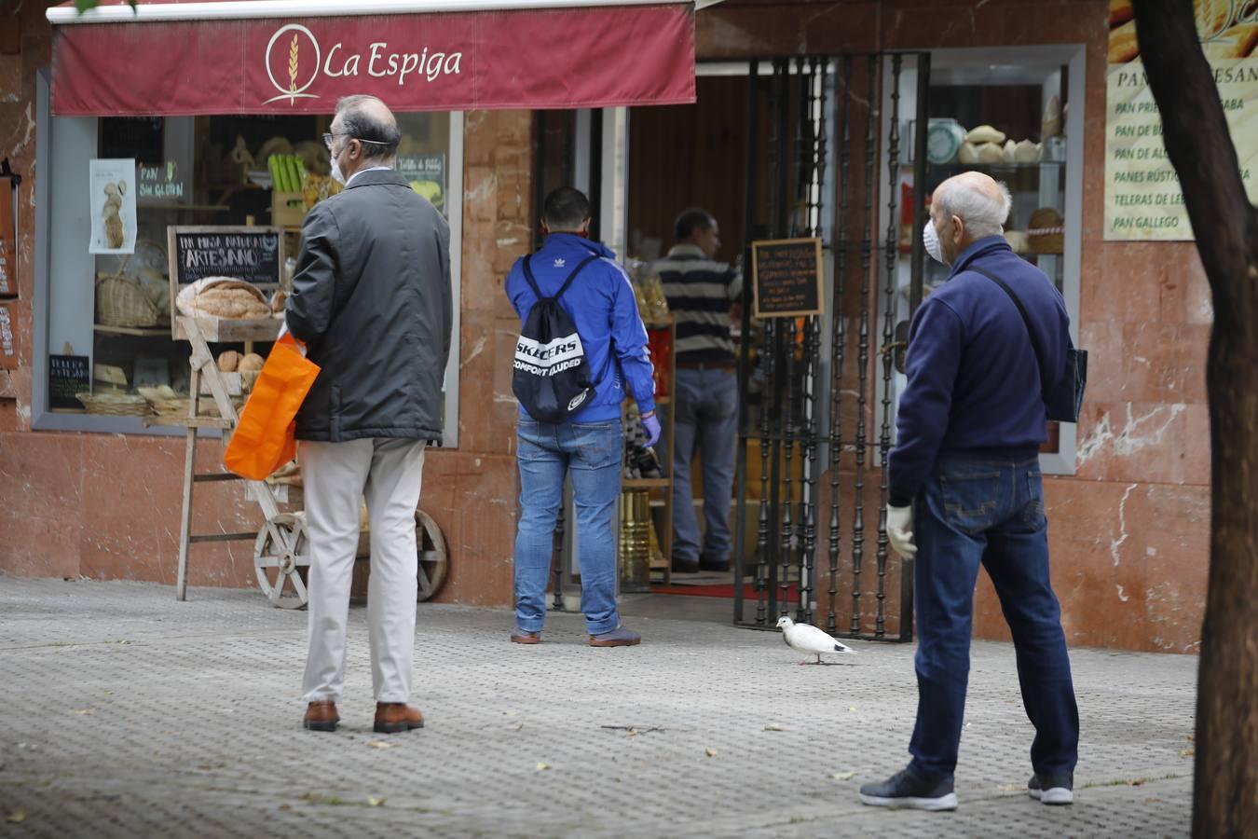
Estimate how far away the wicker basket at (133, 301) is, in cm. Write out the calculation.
Edges: (96, 312), (162, 312)
Real span: about 35.9 cm
Span in pixels = 162 - 96 = 66 px
Focal length: about 3860 px
Distance from the camera = focal length * real span / span in pixels = 3860 * 35.9 / 66 = 2099.6 cm
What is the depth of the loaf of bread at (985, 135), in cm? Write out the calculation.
Edges: (964, 138), (1006, 138)
Real span: about 19.1 cm
Span in pixels = 1006 - 964 = 42 px
Distance from the camera = focal length * real span / span in pixels = 3860 * 19.1 / 42 = 1755.4 cm
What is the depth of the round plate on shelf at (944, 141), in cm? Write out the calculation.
Edges: (946, 118), (946, 164)
Real span: about 21.3 cm
Span in pixels = 164 - 118 = 46 px
Distance from the camera = focal length * real span / span in pixels = 3860 * 21.3 / 46 = 1787.3 cm
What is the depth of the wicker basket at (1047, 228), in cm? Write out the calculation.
Edges: (1046, 207), (1046, 255)
Real span: about 21.5 cm
Span in pixels = 255 - 207 = 48 px
Distance from the camera = focal length * real span / span in pixels = 3860 * 21.5 / 48 = 1729.0 cm
